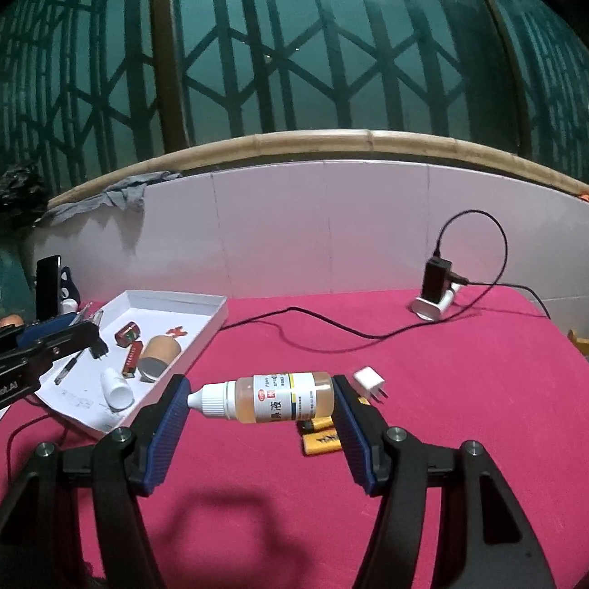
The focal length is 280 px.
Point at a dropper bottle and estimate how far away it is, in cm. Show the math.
Location: (300, 395)
Edge pixels: (259, 375), (262, 422)
Span in the image = √((262 − 259)² + (422 − 375)²) = 47 px
Real span ≈ 1.9 cm
Depth = focal length × real span / span in the image = 280 × 1.9 / 47 = 11.3 cm
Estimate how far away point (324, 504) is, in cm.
19.6
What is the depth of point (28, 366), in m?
0.109
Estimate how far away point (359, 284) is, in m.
0.511
